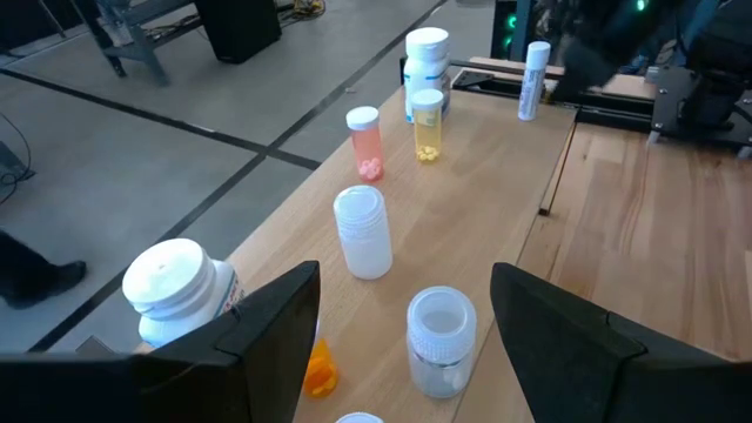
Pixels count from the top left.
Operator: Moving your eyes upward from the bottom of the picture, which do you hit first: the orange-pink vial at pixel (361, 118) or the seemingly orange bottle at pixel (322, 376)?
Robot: the seemingly orange bottle
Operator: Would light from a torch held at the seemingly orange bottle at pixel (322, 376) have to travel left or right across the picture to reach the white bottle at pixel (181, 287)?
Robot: left
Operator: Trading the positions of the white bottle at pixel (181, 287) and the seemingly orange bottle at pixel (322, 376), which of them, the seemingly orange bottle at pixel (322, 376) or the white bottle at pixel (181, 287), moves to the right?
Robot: the white bottle
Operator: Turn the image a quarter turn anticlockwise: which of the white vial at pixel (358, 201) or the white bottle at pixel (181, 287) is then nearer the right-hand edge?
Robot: the white bottle
